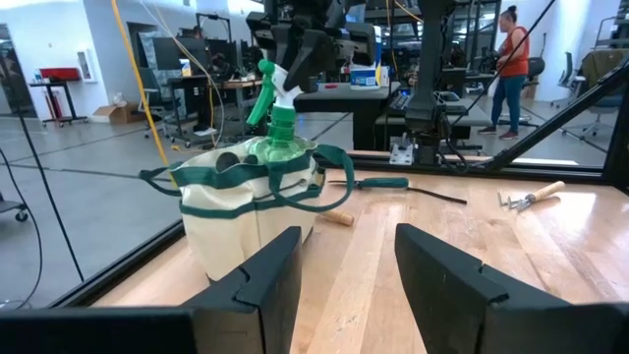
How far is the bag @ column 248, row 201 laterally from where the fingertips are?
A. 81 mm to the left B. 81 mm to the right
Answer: A. 81 mm to the left
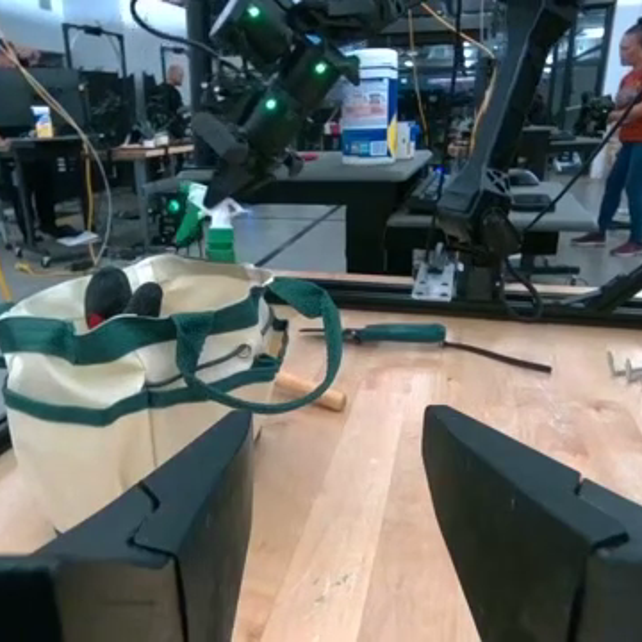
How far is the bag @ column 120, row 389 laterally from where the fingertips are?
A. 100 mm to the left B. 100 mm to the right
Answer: A. 100 mm to the left
